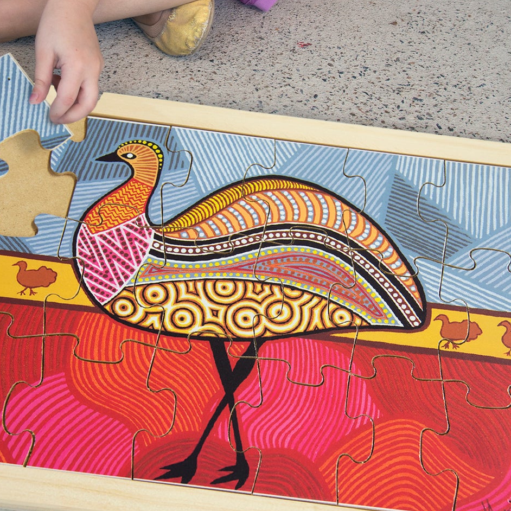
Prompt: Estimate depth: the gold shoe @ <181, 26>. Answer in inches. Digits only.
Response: 32.1

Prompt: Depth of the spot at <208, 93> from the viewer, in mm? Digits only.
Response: 813

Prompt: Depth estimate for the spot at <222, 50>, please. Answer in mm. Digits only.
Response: 855

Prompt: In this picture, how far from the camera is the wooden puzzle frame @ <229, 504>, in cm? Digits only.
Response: 59.0

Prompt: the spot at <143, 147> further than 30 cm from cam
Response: yes

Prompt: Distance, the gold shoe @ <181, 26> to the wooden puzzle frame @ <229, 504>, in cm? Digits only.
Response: 39.8

